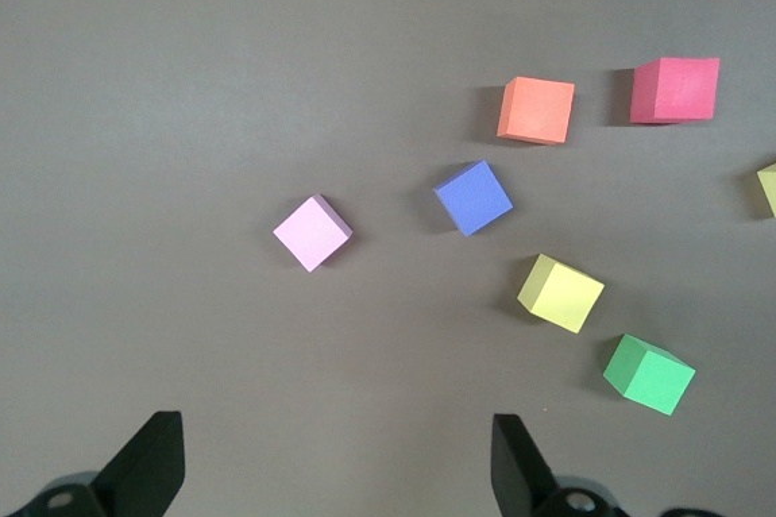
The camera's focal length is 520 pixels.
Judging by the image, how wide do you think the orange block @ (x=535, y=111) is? 2.7 in
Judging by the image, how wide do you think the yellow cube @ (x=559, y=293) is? 2.9 in
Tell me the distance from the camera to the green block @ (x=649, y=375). 22.9 in
